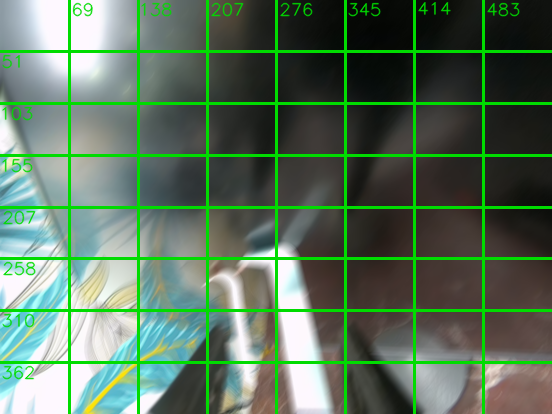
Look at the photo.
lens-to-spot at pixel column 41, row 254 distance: 65 cm
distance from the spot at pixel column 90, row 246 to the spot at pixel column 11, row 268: 72 cm
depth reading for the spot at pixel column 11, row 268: 61 cm
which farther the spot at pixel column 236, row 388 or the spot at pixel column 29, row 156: the spot at pixel column 236, row 388
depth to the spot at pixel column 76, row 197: 11 cm
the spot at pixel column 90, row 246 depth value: 15 cm
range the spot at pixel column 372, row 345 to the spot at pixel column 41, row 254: 84 cm
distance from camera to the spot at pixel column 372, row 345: 25 cm
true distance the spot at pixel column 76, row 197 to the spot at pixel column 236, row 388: 89 cm
